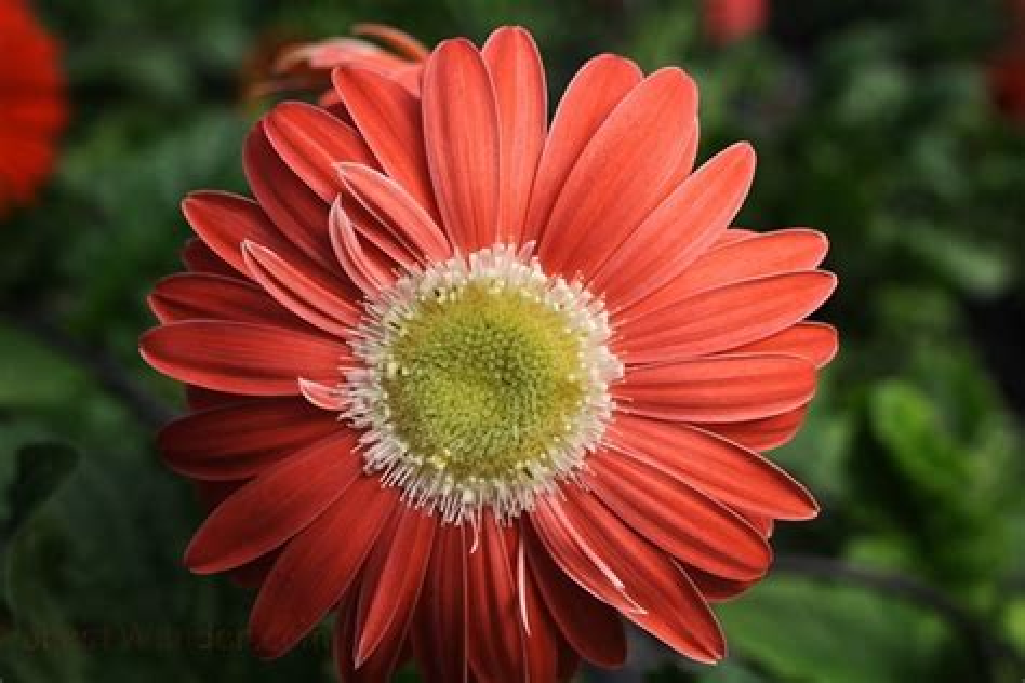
Width of the green center disc greater than 5 cm? Answer yes or no.

No.

Need depth of the red petal @ (517, 122) from the camera.

I'd say 28.3 cm.

the flower center how wide

Something like 3.9 cm.

What depth does the camera see the flower center at?

That's 29.0 cm.

